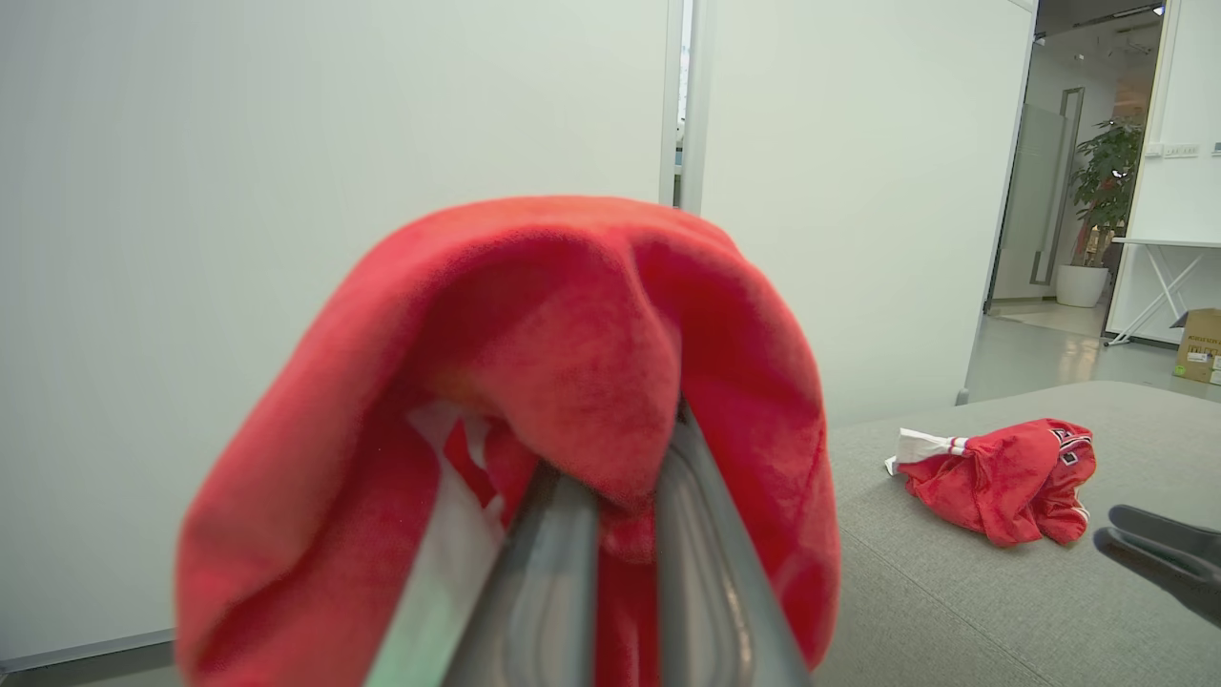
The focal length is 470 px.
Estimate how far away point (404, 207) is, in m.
0.662
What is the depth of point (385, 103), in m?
0.619
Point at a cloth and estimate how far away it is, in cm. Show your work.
Position in the image: (998, 480)
Endpoints: (989, 433), (995, 543)
Span in pixels = sqrt((995 - 989)^2 + (543 - 433)^2) = 110 px
Actual span ≈ 11.2 cm
Depth = focal length * actual span / span in pixels = 470 * 11.2 / 110 = 47.9 cm
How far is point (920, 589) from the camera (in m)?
0.450
